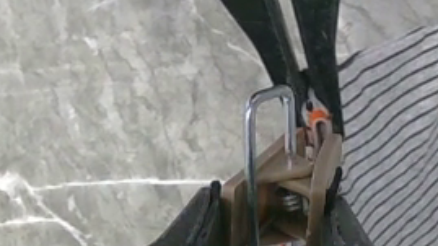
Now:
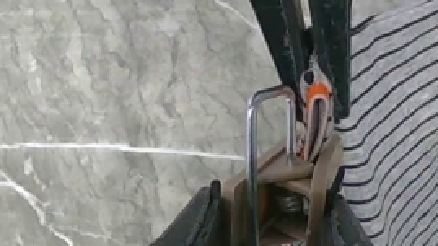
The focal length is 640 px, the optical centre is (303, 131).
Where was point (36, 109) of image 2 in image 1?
[76, 152]
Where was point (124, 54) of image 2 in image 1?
[150, 98]
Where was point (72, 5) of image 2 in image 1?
[103, 58]
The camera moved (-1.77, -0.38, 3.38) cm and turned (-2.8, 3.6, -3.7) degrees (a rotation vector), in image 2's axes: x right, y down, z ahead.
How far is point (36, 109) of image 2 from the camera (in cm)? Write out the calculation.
Match in image 1: (76, 152)
Lens distortion: small
Without the rotation = (76, 152) rotated by (2.8, -3.6, 3.7) degrees = (30, 104)
Disparity in x = 30 - 36 = -6 px, too small to triangulate
Depth by eye: about 34.9 cm
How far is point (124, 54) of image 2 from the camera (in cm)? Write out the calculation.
Match in image 1: (150, 98)
Lens distortion: small
Without the rotation = (150, 98) rotated by (2.8, -3.6, 3.7) degrees = (110, 54)
Disparity in x = 110 - 124 = -14 px
Pixels from centre = 110 - 303 = -193 px
Depth = (focal length * move right - pixels from centre * move ahead) / disparity = (640 * (-1.77) - (-193) * 3.38) / (-14) = (-1132.8 - (-652.34)) / (-14) = -480.46 / (-14) = 34.3 cm
